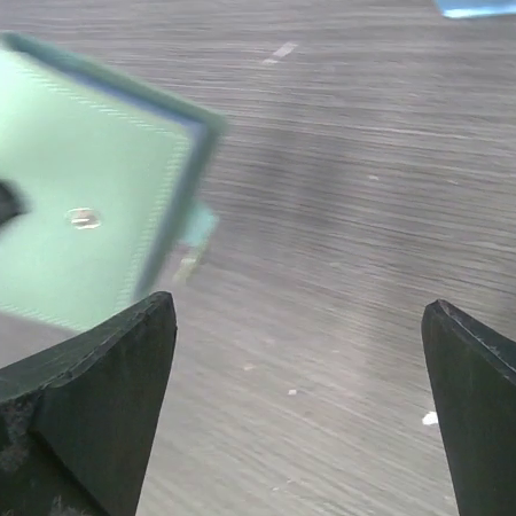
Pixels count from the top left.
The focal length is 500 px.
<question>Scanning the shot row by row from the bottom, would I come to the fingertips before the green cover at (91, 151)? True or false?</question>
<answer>True</answer>
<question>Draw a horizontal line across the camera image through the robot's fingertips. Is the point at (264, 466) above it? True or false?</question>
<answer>False</answer>
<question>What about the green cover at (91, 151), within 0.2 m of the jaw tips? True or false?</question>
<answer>True</answer>
